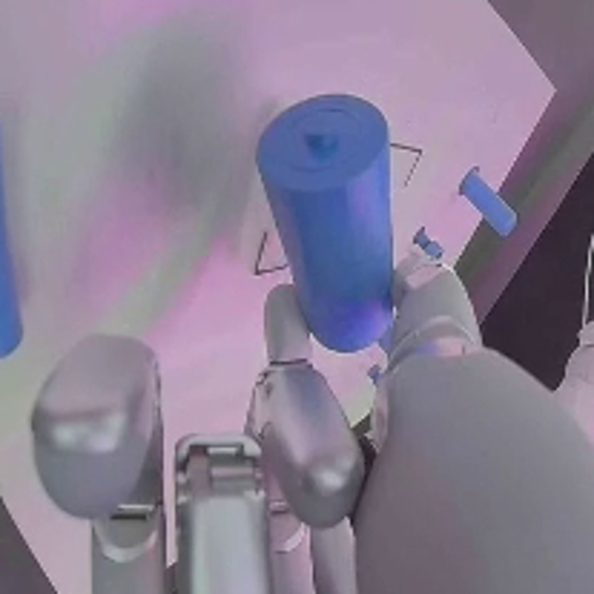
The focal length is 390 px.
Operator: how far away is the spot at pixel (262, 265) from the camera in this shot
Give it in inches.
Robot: Around 6.4 inches.
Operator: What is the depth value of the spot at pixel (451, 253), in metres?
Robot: 0.340 metres or so.
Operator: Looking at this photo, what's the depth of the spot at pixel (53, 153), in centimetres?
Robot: It's roughly 9.6 centimetres from the lens.
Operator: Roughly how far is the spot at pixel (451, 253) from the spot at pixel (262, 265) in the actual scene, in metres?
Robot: Somewhere around 0.237 metres.
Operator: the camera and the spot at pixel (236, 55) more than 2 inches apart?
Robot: yes
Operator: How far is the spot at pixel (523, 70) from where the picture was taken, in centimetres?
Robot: Estimated at 22.5 centimetres.
